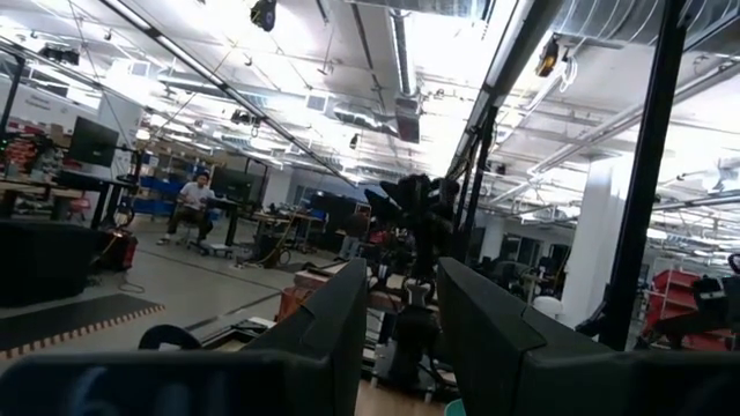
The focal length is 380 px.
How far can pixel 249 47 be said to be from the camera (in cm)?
463.8

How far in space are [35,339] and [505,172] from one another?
5.652m

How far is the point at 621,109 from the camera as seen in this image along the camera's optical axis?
4.176m

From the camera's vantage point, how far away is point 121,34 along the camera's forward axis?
16.094 ft

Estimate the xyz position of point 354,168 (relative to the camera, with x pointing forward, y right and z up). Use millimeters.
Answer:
(6085, -292, 697)

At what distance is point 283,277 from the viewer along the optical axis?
5511 mm

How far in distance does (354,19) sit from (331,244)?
11.139 ft

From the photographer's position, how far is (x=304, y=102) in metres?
5.754

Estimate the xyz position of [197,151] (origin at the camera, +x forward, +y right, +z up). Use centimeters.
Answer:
(591.8, -278.2, 94.0)

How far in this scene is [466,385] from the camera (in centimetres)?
8.3

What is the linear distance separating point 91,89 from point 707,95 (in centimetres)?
711.8

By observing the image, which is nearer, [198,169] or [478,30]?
[478,30]

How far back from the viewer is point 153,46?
5.033 meters

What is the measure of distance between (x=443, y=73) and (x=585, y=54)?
135.4cm

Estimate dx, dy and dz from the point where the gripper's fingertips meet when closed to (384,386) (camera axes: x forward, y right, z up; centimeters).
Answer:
(61.9, 1.3, -32.4)

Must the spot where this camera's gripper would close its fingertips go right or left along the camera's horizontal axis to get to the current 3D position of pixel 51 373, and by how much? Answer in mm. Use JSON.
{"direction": "left", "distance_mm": 41}

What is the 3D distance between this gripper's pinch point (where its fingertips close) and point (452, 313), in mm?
21

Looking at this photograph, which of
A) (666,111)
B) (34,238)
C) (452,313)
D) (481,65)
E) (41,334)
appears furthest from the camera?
(481,65)

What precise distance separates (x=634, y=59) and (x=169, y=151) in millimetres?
5989

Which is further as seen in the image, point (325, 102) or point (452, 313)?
point (325, 102)

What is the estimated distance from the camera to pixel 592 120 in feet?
14.700

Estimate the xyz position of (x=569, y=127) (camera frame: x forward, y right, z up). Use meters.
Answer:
(4.750, 2.515, 1.066)

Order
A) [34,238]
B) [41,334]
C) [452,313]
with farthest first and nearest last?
[34,238], [41,334], [452,313]

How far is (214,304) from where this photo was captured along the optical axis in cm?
390.7

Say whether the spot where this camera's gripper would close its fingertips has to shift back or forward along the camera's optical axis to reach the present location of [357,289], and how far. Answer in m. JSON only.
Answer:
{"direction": "back", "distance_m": 0.026}

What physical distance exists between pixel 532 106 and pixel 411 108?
1448mm

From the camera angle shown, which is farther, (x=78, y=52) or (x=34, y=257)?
(x=78, y=52)
